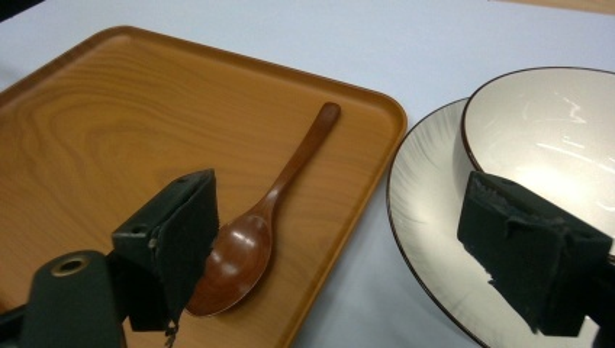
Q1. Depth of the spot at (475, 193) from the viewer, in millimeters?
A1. Around 87 millimeters.

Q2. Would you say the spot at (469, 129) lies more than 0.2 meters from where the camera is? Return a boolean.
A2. false

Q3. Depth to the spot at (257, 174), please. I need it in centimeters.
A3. Somewhere near 23.4 centimeters.

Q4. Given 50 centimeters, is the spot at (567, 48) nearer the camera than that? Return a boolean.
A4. true

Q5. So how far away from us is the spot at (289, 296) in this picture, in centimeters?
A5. The spot at (289, 296) sits about 18.0 centimeters away.

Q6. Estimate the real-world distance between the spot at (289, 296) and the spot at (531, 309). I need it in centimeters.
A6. I get 13.1 centimeters.

